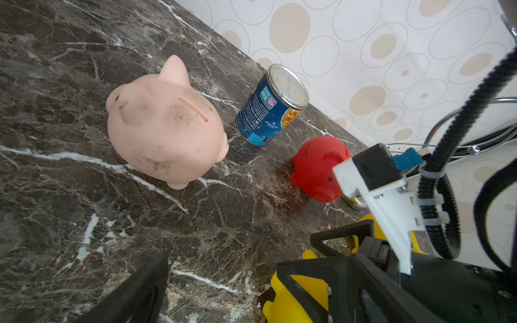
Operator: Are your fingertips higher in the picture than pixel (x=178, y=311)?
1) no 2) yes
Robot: 2
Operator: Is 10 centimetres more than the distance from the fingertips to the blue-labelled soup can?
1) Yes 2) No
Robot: 2
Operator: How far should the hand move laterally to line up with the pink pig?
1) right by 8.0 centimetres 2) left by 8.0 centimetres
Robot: 2
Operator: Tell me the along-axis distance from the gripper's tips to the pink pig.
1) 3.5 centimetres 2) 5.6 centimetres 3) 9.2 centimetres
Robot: 3
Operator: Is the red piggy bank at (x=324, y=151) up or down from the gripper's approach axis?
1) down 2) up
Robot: 1
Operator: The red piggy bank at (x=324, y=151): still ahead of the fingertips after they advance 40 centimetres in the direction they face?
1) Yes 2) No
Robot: 2
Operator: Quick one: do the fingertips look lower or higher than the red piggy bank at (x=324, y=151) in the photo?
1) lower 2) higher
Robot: 1
